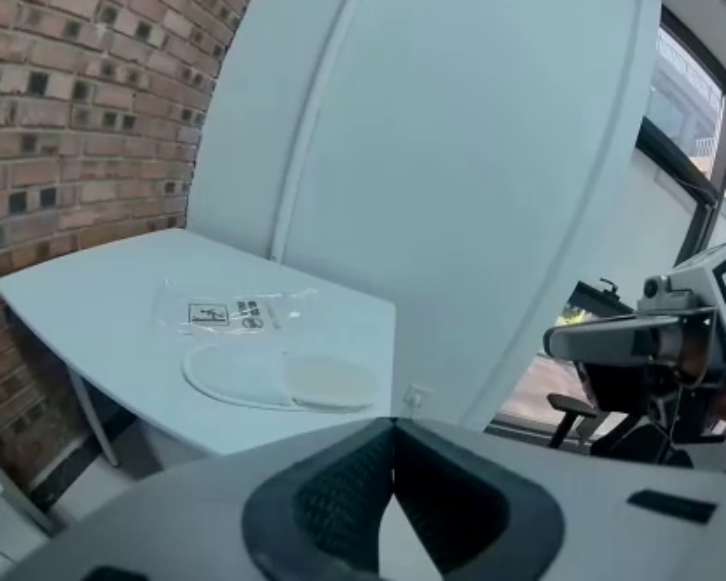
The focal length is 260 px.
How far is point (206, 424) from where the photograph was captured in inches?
11.11

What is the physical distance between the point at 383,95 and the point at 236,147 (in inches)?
20.29

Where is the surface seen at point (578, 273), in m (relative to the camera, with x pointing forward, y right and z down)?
(0.702, 0.704, -0.062)

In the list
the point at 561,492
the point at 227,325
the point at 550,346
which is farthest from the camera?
the point at 227,325

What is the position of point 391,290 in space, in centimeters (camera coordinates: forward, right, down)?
(87.8, 9.6, 0.0)

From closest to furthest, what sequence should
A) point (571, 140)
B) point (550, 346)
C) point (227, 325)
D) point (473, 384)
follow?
point (550, 346) → point (227, 325) → point (571, 140) → point (473, 384)

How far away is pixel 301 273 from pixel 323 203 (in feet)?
0.77

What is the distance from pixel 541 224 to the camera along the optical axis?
2.364ft

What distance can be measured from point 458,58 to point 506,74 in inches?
6.19

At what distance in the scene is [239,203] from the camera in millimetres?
870

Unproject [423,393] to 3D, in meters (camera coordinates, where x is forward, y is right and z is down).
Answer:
(0.986, 0.236, 0.412)

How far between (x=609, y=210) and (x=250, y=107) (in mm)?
1239

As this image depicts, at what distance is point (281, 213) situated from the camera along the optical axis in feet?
2.75

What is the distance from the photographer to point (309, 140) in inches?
30.05

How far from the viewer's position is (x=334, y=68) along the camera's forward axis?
2.259ft

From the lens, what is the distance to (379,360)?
52.6 cm

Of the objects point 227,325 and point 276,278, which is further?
point 276,278

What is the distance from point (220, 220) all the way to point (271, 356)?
700 millimetres

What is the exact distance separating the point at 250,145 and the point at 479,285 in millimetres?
900

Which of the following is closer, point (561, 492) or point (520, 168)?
point (561, 492)

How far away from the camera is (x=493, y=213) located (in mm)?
744

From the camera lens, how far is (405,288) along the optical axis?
2.847 ft

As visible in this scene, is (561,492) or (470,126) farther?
(470,126)
